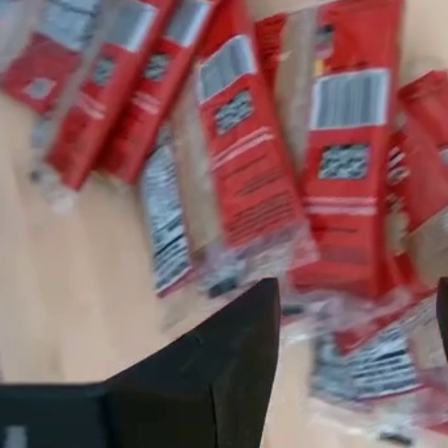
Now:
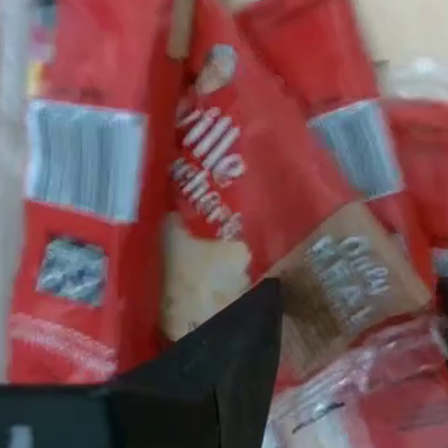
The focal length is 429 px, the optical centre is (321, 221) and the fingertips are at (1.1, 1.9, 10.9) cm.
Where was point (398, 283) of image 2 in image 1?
out of view
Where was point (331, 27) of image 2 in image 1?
[447, 104]
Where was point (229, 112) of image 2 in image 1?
[399, 145]
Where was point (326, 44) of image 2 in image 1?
[444, 112]
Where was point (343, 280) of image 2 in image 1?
out of view
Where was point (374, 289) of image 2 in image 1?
out of view
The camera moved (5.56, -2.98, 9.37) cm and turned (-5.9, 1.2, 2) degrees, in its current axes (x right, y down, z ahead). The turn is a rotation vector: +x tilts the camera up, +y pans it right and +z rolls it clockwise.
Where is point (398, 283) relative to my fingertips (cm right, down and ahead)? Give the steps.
In image 1: out of view, so can't triangulate
Depth by eye ~ 10.2 cm
Right of the camera = (x - centre x) * depth / focal length = (398 - 321) * 10.2 / 429 = 1.8 cm
Down from the camera = (y - centre y) * depth / focal length = (283 - 221) * 10.2 / 429 = 1.5 cm
From the fingertips = (right, down, depth) - fingertips = (1.8, 1.5, 10.2) - (1.1, 1.9, 10.9) = (0.7, -0.4, -0.7) cm
If I closed now, would that point be between the fingertips? yes
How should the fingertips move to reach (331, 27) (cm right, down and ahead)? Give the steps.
In image 1: (447, 104)
Lens distortion: small
With the camera's turn undone = (447, 104) rotated by (5.9, -1.2, -2) degrees = (436, 51)
Shift in x = 436 - 331 = 105 px
Pixels from centre = 436 - 321 = 115 px
Depth = (focal length * move right - pixels from centre * move ahead) / shift = (429 * 5.56 - 115 * 9.37) / 105 = (2385.24 - 1077.55) / 105 = 1307.69 / 105 = 12.5 cm
Right of the camera = (x - centre x) * depth / focal length = (331 - 321) * 12.5 / 429 = 0.3 cm
Down from the camera = (y - centre y) * depth / focal length = (27 - 221) * 12.5 / 429 = -5.7 cm
From the fingertips = (right, down, depth) - fingertips = (0.3, -5.7, 12.5) - (1.1, 1.9, 10.9) = (-0.8, -7.6, 1.6) cm
If I closed now, would that point be between the fingertips? no
